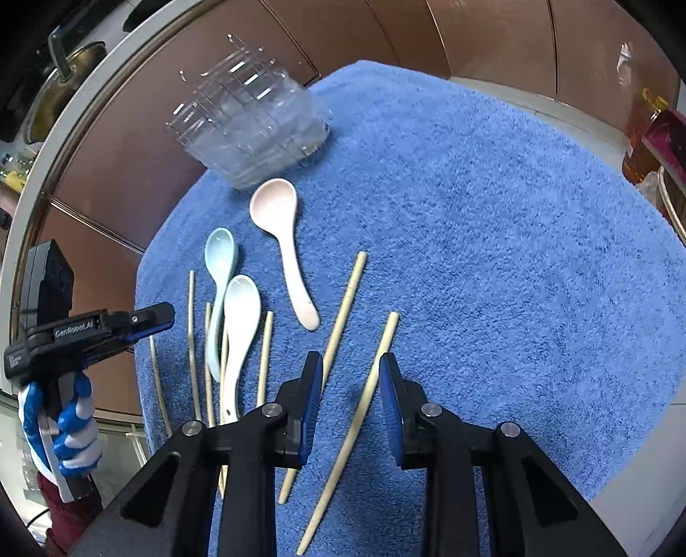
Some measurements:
Q1. Is pixel [341, 82] at less than 23in from the camera? Answer in JSON.
A1. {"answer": true}

Q2. How far would I have to move to get from the holder located at [253, 124] to the chopstick located at [368, 393] in a straight line? Give it in inches. Answer in JSON.
A2. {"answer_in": 10.1}

Q3. Along the viewing direction, how far away is the chopstick located at [368, 393]? Give it in inches. Answer in JSON.
A3. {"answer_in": 6.2}

Q4. What's the z-distance of pixel [552, 223] from the camera? Give it in inches. Answer in JSON.
A4. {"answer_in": 5.5}

Q5. What distance separates the holder located at [253, 124] from the camera? Give it in inches. Answer in JSON.
A5. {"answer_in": 8.2}

Q6. I need to know which is nearer the camera, pixel [341, 80] or pixel [377, 466]. Answer in JSON.
A6. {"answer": "pixel [377, 466]"}

